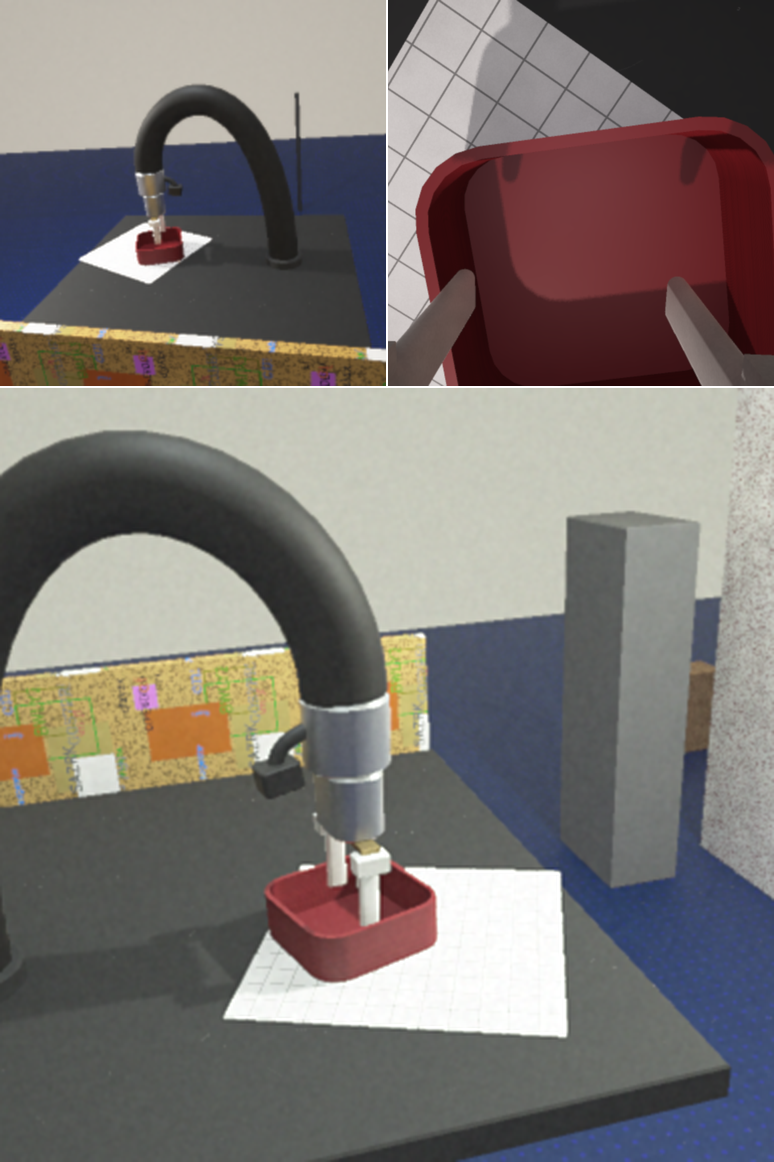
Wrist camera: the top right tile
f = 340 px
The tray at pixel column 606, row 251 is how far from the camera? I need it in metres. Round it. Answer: 0.16 metres from the camera.
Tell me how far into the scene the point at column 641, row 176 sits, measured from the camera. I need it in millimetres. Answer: It's about 158 millimetres away.
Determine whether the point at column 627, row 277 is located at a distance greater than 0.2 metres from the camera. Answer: no
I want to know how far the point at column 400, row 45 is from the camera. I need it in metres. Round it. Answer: Close to 0.15 metres.
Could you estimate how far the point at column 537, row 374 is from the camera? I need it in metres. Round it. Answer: Around 0.17 metres.
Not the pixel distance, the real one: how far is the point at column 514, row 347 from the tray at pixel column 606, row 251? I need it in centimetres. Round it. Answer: The distance is about 7 centimetres.
